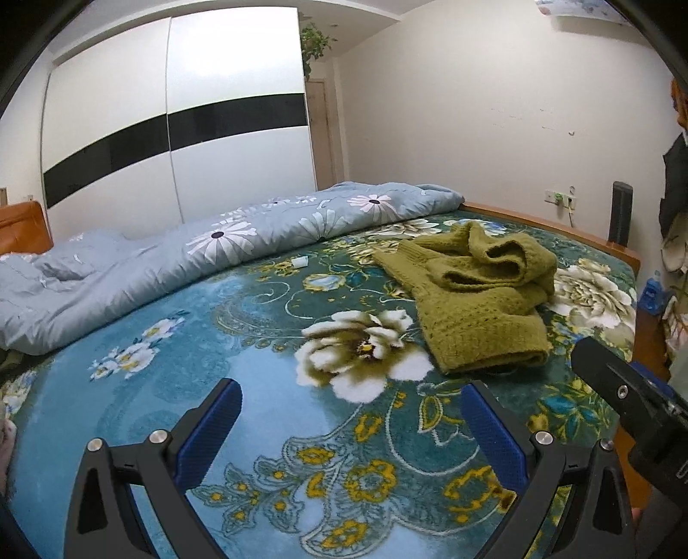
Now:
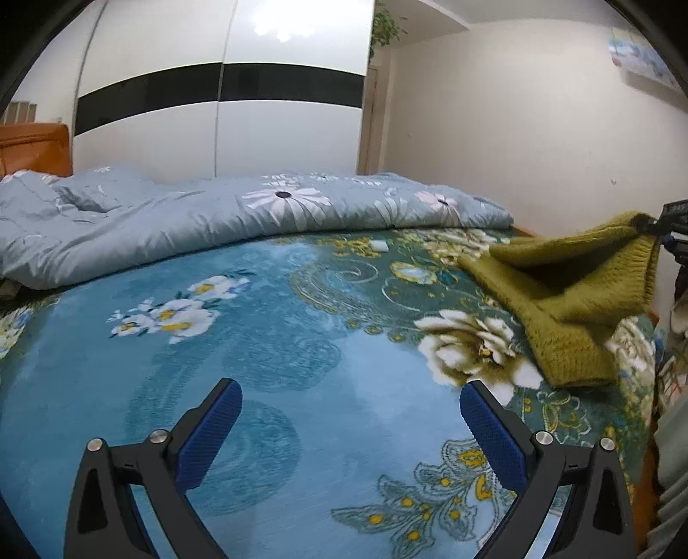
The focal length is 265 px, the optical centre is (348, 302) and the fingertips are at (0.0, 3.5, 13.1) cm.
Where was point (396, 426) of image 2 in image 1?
[254, 424]
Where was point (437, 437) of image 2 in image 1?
[284, 434]
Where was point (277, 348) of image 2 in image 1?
[188, 370]
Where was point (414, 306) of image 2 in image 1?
[309, 315]
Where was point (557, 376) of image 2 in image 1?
[447, 360]
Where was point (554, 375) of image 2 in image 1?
[444, 359]
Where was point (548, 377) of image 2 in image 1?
[439, 362]
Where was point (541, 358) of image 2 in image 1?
[430, 342]
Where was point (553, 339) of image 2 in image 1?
[443, 318]
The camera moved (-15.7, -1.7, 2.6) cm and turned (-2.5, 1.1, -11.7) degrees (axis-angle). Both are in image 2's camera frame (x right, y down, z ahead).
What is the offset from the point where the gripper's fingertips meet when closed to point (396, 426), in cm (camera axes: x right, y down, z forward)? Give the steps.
In image 1: (254, 424)
Lens distortion: too large to triangulate
Estimated depth ≈ 19.8 cm
Right of the camera ≈ 3.9 cm
Down from the camera ≈ 10.2 cm
From the fingertips = (right, down, depth) − fingertips = (3.9, 10.2, 19.8) − (0.0, 3.5, 13.1) = (3.9, 6.7, 6.7) cm
Between the fingers? no
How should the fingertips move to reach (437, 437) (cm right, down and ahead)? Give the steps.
In image 1: (284, 434)
Lens distortion: too large to triangulate
Estimated depth ≈ 18.8 cm
Right of the camera ≈ 7.3 cm
Down from the camera ≈ 11.1 cm
From the fingertips = (right, down, depth) − fingertips = (7.3, 11.1, 18.8) − (0.0, 3.5, 13.1) = (7.3, 7.6, 5.7) cm
Between the fingers? no
